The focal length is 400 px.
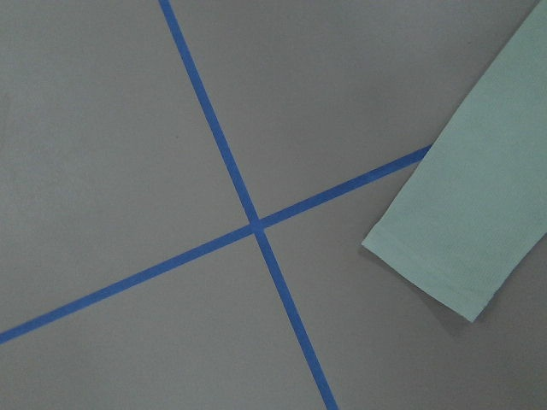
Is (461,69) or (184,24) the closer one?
(461,69)

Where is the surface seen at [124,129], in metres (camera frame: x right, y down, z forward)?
(-0.151, -0.079, 0.403)

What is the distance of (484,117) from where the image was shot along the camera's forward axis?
0.373 metres

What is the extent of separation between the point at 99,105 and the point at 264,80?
0.171m

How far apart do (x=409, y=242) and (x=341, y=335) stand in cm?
10.7

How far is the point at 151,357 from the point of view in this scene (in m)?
0.381

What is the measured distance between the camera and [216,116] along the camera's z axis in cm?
39.6

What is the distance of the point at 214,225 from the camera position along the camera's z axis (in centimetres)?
38.7

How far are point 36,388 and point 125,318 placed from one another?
0.113m

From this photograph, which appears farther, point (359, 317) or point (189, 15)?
point (189, 15)

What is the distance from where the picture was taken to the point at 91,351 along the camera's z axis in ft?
1.268

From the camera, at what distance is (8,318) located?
39.6cm

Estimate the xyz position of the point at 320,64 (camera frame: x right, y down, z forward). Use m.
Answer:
(0.046, -0.141, 0.392)

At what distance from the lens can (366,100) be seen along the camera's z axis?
385 millimetres

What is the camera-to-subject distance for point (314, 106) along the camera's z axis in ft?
1.276

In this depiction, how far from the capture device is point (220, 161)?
1.285 feet

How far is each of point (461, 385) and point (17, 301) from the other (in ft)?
1.417

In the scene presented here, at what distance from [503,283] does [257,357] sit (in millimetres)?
235

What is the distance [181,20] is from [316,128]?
0.588 feet

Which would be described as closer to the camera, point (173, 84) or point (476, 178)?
point (476, 178)

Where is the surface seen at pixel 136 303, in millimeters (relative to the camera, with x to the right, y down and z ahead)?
(-134, 94, 387)
